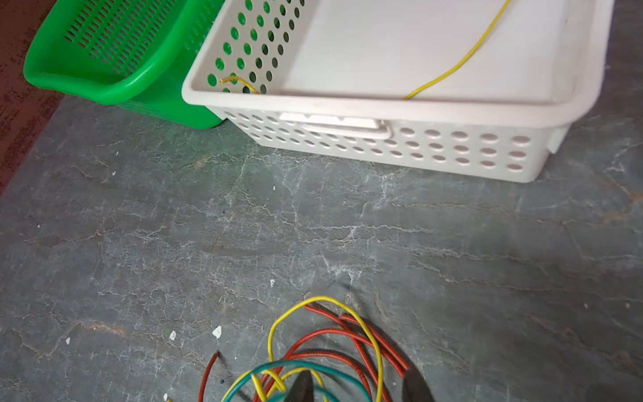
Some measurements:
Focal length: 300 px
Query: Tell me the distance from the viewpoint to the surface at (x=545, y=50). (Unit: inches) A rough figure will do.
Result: I'd say 8 in.
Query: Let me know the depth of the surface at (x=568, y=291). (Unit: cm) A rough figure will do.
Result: It's roughly 15 cm from the lens.
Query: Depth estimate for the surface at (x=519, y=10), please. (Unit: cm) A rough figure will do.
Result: 23 cm or so.
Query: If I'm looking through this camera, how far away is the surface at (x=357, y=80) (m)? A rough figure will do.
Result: The surface at (x=357, y=80) sits about 0.28 m away.
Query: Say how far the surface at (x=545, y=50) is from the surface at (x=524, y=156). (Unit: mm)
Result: Estimated: 106 mm.
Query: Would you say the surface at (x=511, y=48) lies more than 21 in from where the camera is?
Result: no
